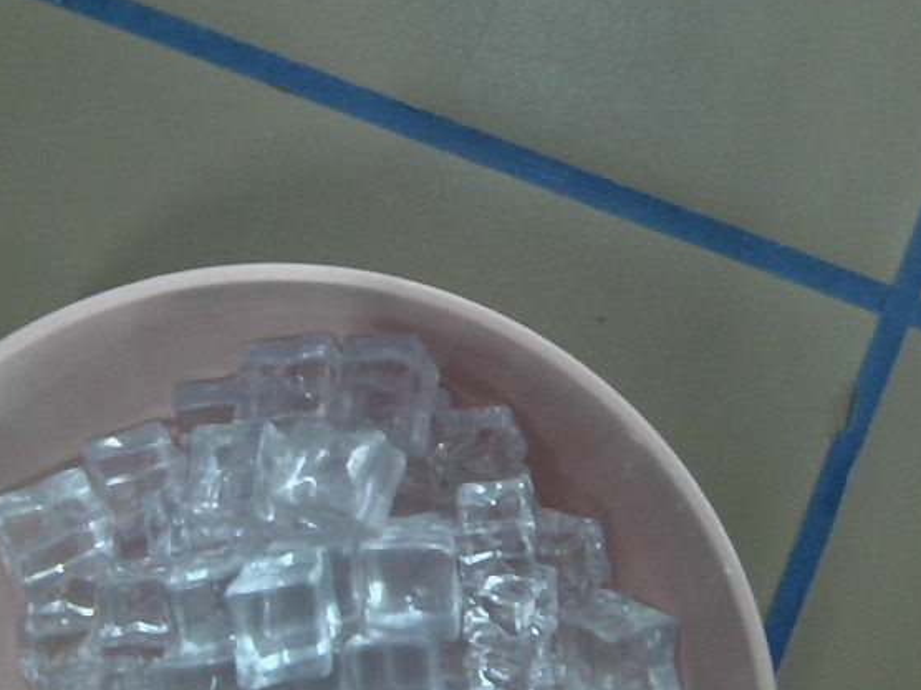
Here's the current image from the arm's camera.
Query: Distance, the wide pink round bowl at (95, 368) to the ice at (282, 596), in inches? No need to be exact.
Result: Roughly 3 in.
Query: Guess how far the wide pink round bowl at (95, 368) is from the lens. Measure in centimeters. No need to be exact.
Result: Roughly 17 cm.
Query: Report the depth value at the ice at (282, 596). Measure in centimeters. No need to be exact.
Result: Roughly 18 cm.
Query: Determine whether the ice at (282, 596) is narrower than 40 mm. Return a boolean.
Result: True
